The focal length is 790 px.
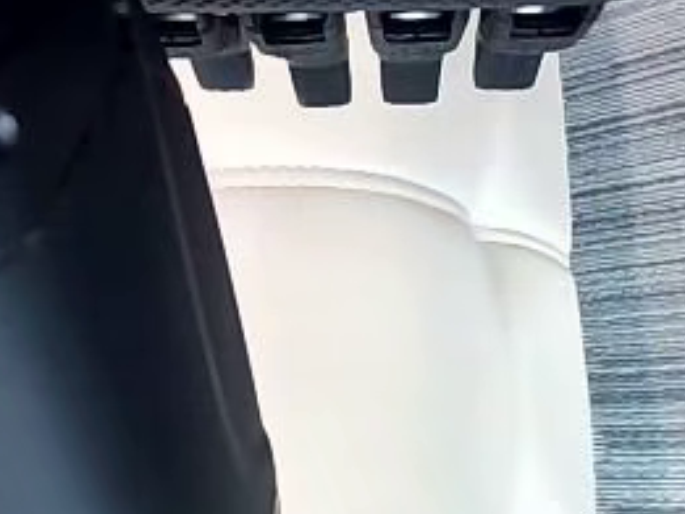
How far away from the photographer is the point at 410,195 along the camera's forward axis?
15.32 inches

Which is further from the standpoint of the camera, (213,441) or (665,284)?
(665,284)

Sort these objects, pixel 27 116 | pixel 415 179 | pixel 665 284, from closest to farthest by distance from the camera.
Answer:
1. pixel 27 116
2. pixel 415 179
3. pixel 665 284

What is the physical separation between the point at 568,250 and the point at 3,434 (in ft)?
2.00

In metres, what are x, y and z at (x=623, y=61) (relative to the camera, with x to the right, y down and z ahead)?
(0.230, -0.160, 0.642)

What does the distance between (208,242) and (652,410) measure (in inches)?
23.86

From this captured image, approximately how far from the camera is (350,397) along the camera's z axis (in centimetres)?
34.0

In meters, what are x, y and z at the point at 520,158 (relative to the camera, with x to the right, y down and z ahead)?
(0.122, -0.068, 0.537)

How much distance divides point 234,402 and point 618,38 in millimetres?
653

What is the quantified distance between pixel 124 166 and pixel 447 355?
0.35 meters

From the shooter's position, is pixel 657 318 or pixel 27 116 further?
pixel 657 318

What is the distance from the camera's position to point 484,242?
18.27 inches

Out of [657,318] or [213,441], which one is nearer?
[213,441]

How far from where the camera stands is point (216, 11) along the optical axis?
84 millimetres

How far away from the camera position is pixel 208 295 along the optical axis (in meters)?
0.07

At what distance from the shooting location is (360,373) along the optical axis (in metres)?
0.34

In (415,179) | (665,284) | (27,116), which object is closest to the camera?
(27,116)

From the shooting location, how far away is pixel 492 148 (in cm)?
49.6

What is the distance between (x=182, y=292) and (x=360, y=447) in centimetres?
29.0

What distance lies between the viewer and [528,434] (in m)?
0.49

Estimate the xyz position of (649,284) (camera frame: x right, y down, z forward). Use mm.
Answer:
(238, 21, 617)

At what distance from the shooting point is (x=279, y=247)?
34.0 cm
